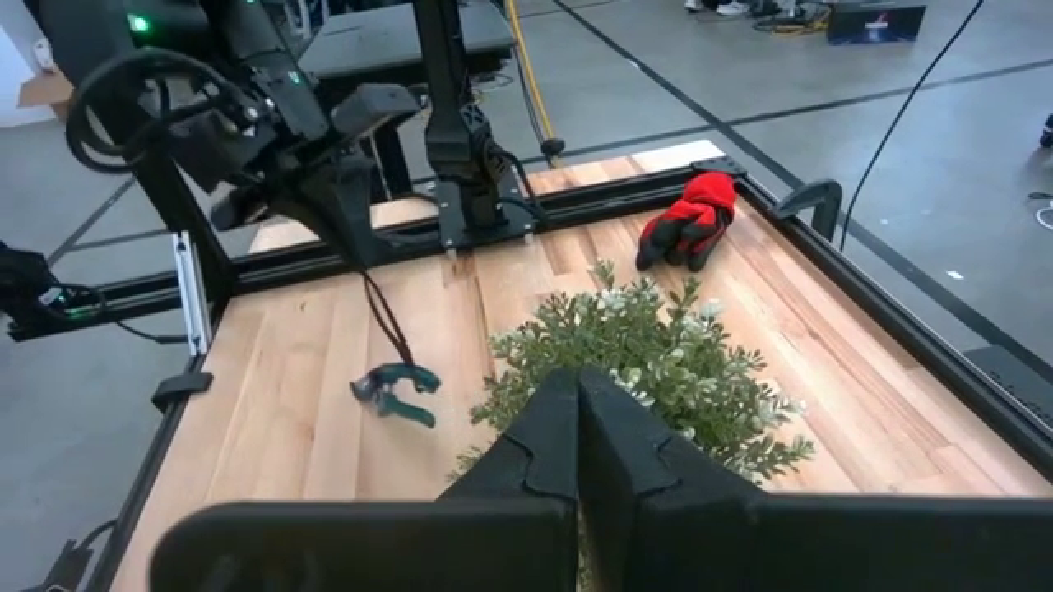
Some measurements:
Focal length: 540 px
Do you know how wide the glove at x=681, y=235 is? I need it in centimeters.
7.3
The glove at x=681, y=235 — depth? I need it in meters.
0.621
